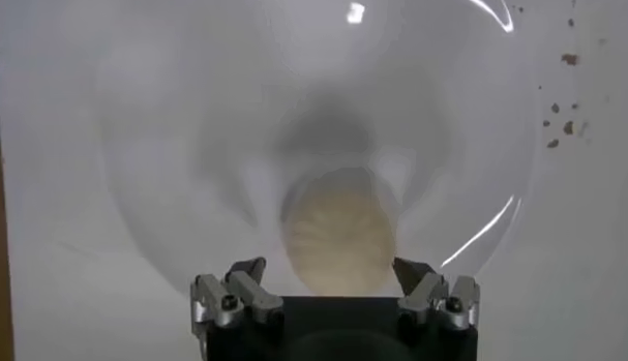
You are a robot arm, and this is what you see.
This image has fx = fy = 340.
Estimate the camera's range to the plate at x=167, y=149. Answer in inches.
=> 9.7 inches
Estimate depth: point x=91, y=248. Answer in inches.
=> 9.7 inches
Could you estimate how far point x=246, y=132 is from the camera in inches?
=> 9.8 inches
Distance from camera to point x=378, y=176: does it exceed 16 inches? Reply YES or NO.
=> NO
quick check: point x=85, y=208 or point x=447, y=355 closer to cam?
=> point x=447, y=355
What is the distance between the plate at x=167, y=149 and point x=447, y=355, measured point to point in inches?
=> 8.5 inches
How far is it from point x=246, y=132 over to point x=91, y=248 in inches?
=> 5.6 inches
